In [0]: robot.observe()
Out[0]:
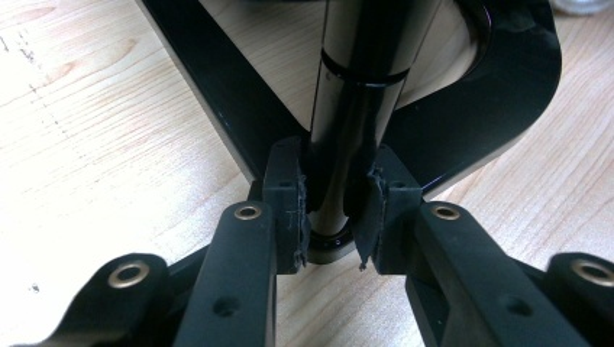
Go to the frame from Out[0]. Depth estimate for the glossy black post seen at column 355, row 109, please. 6.4 cm
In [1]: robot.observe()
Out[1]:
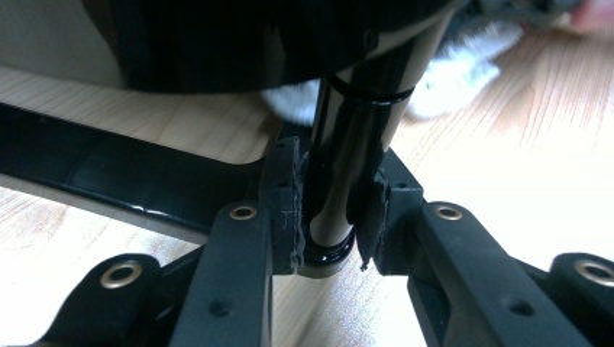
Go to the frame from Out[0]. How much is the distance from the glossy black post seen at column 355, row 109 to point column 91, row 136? 12.6 cm
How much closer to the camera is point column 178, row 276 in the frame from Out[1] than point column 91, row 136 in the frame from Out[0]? 7.2 cm
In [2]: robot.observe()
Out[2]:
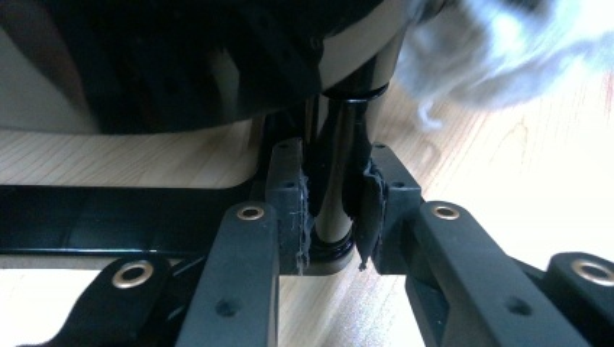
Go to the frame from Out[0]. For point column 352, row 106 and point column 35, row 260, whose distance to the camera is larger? point column 35, row 260
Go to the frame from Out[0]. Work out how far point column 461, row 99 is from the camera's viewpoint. 13.9 cm
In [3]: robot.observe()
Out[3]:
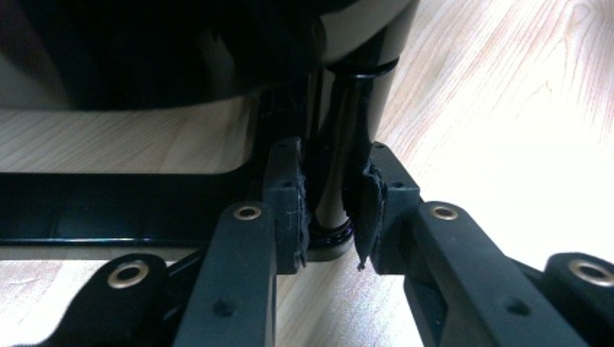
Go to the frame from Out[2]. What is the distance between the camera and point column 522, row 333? 4.4 cm
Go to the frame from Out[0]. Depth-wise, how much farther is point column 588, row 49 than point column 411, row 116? 6.8 cm
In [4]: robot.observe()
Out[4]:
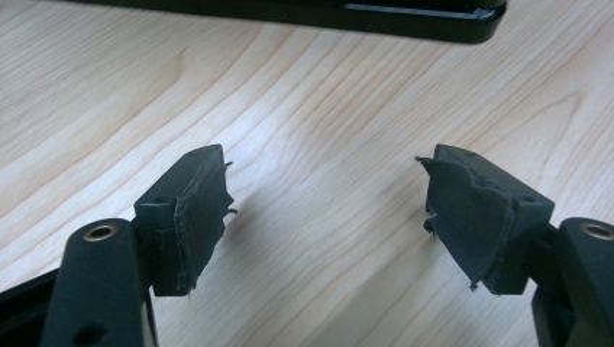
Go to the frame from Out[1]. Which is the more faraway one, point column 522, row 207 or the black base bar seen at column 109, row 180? point column 522, row 207
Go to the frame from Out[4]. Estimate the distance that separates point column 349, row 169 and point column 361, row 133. 1.6 cm
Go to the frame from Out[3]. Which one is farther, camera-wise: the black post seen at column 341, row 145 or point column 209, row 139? point column 209, row 139
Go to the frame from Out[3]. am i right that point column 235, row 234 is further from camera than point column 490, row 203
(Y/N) N
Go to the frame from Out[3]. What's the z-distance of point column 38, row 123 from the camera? 14.2 cm
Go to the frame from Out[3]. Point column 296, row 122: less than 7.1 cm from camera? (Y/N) N
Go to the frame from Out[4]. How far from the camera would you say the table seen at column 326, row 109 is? 12.6 cm
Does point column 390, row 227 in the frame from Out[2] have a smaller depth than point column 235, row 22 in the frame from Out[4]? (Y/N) Y
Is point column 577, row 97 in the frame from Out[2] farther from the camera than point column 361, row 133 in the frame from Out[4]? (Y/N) Y
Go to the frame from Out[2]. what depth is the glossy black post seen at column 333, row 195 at 8.6 cm
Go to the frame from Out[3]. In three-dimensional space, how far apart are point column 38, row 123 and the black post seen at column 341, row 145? 14.7 cm
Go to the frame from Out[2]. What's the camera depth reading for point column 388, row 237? 7.9 cm
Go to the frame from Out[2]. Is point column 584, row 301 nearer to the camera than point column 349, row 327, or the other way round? point column 584, row 301
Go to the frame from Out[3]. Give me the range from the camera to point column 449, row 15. 20.3 cm
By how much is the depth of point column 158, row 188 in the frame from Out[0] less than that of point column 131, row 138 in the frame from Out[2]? 2.8 cm
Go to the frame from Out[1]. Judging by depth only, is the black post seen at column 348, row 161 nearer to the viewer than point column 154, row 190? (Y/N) Y
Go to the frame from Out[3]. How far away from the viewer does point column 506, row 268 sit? 5.7 cm
